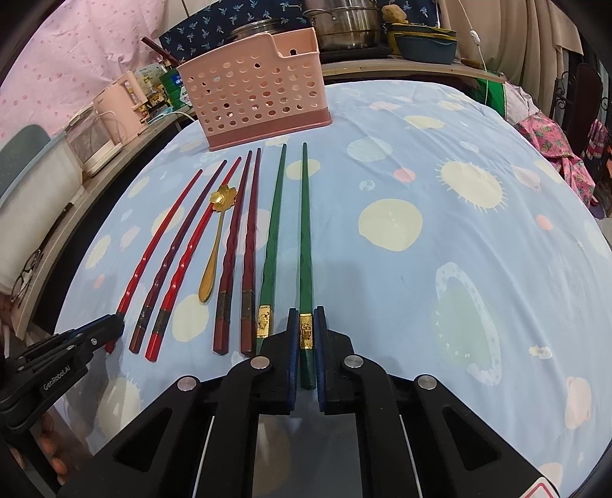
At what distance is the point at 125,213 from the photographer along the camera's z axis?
27.5 centimetres

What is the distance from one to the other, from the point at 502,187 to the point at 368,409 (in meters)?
0.213

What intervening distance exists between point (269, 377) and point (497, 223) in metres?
0.178

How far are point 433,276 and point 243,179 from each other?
0.197 m

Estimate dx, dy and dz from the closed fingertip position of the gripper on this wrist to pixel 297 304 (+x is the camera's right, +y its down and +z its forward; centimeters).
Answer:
(-0.7, -1.0, 0.4)

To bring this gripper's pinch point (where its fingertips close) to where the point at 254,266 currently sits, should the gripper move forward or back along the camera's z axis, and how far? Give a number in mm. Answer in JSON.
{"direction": "forward", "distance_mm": 28}

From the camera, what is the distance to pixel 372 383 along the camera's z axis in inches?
2.47

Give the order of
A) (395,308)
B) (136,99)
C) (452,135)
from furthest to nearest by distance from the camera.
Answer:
(136,99), (452,135), (395,308)

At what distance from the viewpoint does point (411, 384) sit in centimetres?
6.4

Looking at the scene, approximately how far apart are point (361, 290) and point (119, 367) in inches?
7.52

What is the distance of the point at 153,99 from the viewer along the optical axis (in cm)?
72.9

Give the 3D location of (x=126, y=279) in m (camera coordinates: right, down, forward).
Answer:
(-0.180, 0.022, 0.185)

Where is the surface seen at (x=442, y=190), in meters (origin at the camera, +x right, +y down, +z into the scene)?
(0.107, -0.053, 0.162)

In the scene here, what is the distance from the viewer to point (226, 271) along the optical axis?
6.11 inches

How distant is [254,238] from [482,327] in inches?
6.38

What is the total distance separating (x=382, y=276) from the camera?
133mm

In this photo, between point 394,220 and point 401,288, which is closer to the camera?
point 401,288

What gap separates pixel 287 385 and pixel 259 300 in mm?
80

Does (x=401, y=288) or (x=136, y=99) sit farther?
(x=136, y=99)

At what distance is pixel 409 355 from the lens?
10.2 cm

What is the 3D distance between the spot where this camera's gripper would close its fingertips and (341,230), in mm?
67

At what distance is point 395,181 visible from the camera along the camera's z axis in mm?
180

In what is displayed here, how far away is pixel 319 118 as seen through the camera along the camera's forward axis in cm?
27.8

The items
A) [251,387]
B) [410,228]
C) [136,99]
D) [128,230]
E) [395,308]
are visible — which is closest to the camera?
[251,387]

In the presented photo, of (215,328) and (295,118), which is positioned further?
(295,118)

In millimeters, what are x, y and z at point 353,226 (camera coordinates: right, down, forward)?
(31, -22, 160)

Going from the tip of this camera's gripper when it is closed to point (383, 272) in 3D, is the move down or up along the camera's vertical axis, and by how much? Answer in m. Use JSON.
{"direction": "up", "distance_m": 0.028}
